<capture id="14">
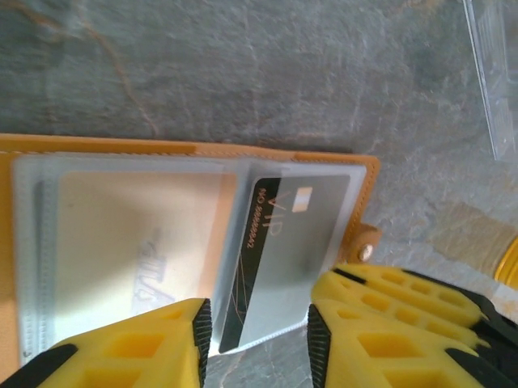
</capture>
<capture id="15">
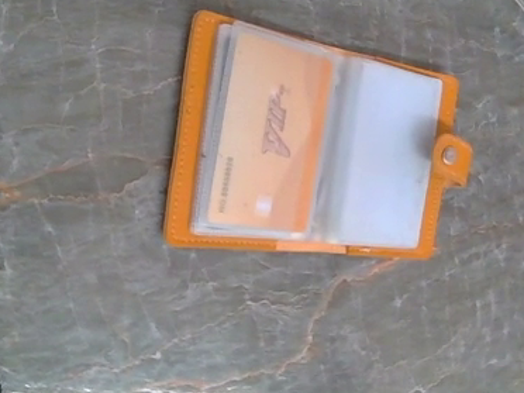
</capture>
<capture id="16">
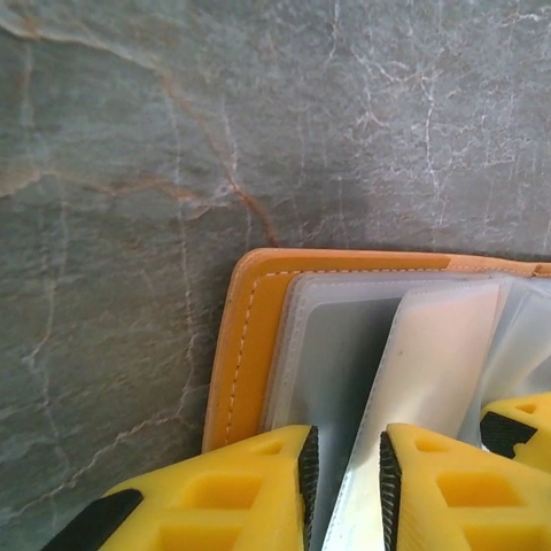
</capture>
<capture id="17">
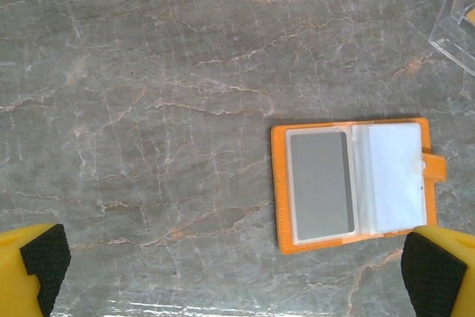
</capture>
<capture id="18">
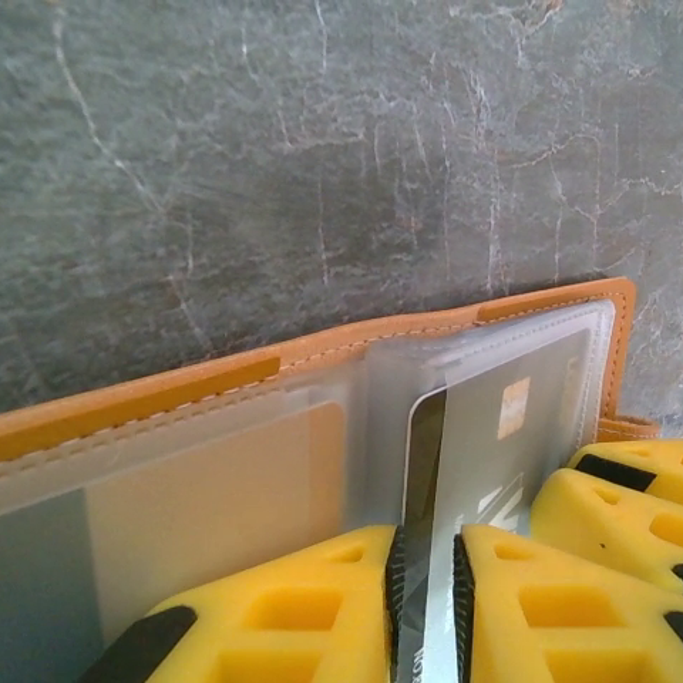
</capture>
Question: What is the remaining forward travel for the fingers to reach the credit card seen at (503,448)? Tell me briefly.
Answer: Something like 18 millimeters.

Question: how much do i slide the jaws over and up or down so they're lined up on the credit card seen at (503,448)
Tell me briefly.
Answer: Translate 14 millimeters right and 8 millimeters up.

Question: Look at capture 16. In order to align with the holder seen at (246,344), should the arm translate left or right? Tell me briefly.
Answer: The answer is left.

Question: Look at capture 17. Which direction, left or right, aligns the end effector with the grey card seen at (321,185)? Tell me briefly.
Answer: Right, no doubt.

